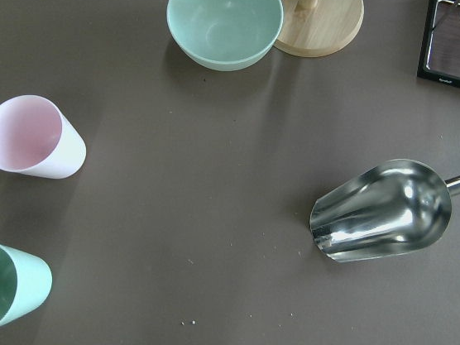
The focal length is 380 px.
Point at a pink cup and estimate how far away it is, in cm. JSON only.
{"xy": [41, 146], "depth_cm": 43.8}
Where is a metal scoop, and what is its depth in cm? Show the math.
Position in the image: (392, 210)
Edge pixels: (401, 160), (440, 237)
Span in the image = sqrt((440 - 401)**2 + (237 - 160)**2) = 86 px
Real span ~ 8.8 cm
Depth = focal length * real span / span in the image = 380 * 8.8 / 86 = 38.9 cm
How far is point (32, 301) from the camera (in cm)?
36.4
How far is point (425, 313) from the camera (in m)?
0.411
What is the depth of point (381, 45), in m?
0.506
